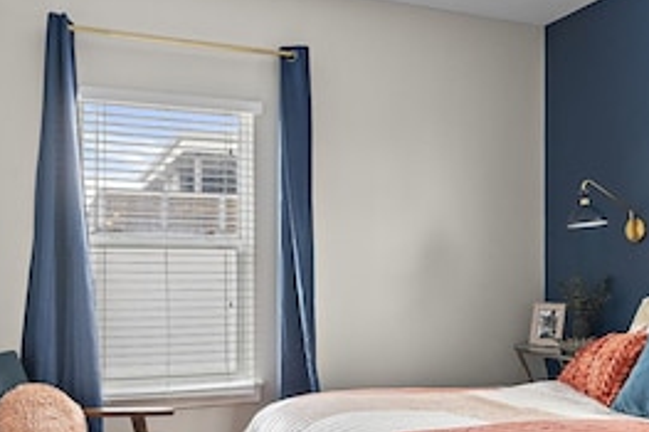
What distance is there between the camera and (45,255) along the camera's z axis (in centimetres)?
381

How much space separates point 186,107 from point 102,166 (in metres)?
0.53

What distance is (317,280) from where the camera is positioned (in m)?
4.41

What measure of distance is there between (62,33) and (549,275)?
314 centimetres

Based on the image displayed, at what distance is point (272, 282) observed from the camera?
173 inches

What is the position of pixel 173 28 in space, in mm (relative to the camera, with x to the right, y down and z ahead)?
(-771, -970, 4248)

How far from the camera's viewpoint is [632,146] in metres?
4.24

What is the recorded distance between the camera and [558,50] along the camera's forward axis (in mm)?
4953

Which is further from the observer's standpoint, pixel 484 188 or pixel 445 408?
pixel 484 188

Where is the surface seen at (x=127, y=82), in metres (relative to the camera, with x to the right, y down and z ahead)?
(-1.00, -0.68, 4.18)

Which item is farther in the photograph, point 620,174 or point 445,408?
point 620,174

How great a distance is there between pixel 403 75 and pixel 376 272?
47.1 inches

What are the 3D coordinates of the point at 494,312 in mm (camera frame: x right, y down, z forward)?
(1090, 615, 4849)

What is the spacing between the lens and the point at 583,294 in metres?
4.37

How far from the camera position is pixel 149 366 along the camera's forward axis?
417 cm

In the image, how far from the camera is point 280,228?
4304 mm

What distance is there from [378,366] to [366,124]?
1.42m

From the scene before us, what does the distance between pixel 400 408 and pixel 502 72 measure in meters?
2.87

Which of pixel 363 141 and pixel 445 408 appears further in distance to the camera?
pixel 363 141

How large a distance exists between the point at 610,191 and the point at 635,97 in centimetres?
54

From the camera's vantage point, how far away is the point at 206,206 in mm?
4336
